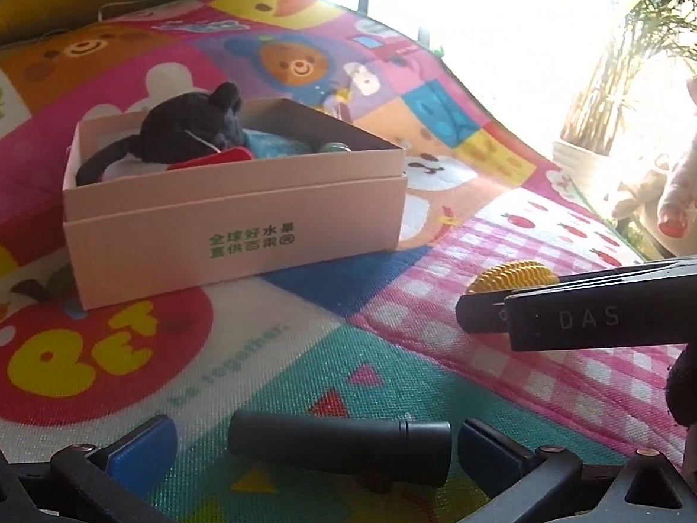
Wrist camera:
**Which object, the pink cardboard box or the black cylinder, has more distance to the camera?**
pink cardboard box

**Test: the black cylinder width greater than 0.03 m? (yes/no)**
no

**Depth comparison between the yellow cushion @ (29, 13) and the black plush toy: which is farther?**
yellow cushion

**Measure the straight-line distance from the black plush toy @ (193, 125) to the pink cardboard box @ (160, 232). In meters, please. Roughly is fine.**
0.10

